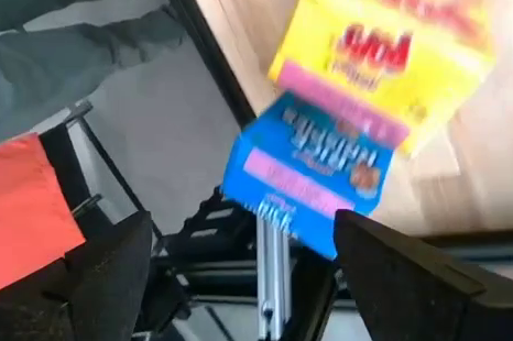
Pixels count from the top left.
The TCP must translate sideways to align with the blue box at 307,168, by 1.4 inches to the right.
The distance separating the yellow cereal box at 385,57 from the fingertips is 3.0 inches.
For the fingertips to be even with the blue box at 307,168, the arm must advance 2.7 inches.
